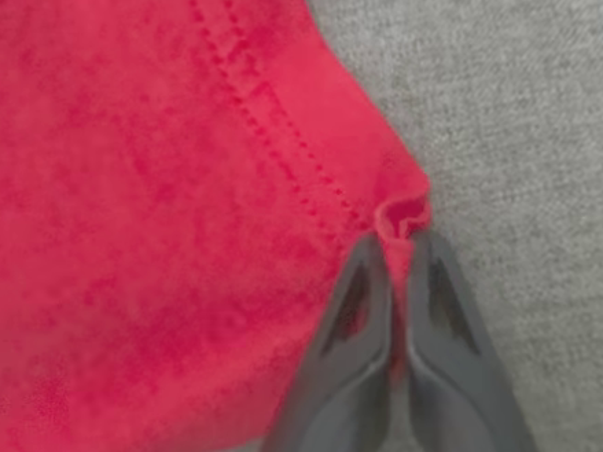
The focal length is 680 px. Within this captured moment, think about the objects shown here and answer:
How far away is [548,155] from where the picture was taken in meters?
0.08

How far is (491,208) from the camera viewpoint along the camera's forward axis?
0.08 m

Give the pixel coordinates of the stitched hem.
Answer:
(224,40)

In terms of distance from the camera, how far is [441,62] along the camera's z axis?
0.09 metres

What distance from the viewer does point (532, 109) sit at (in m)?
0.09

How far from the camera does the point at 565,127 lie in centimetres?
8.4
